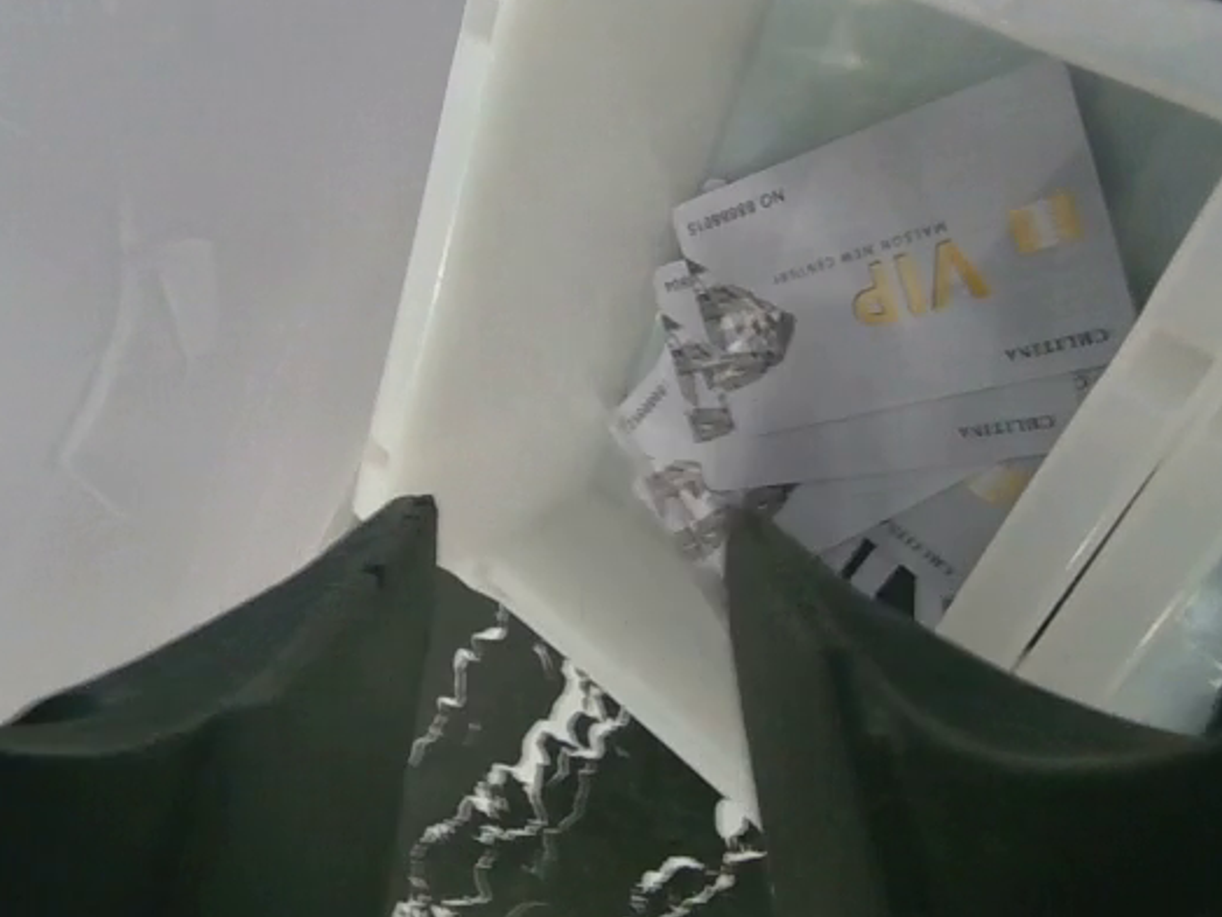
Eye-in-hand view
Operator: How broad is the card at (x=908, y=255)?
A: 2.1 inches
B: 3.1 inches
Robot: A
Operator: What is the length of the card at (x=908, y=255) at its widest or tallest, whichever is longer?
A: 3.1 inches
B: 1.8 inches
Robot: A
